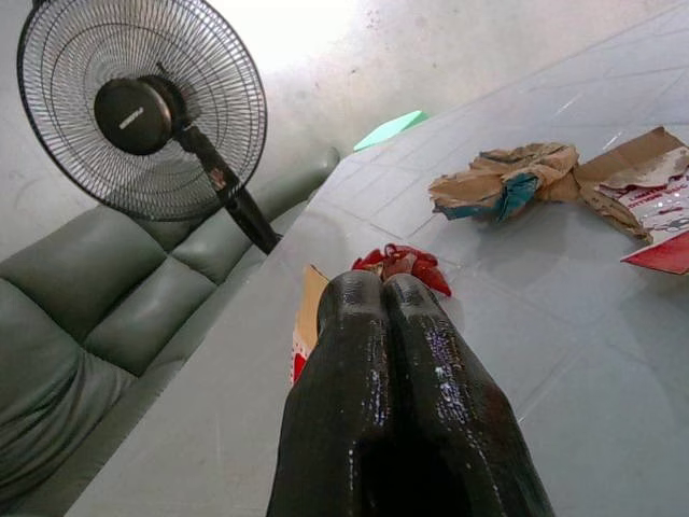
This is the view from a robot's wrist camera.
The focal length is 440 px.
> What's the depth to point x=93, y=114?
About 74.2 cm.
> Do you think point x=169, y=44 or point x=668, y=138 is closer to the camera?
Going with point x=668, y=138.
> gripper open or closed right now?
closed or nearly closed
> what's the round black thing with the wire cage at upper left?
an electric fan
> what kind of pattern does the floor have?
The floor has a grid of thin tile lines.
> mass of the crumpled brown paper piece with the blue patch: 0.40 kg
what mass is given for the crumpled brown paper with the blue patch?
The given mass is 0.40 kg.
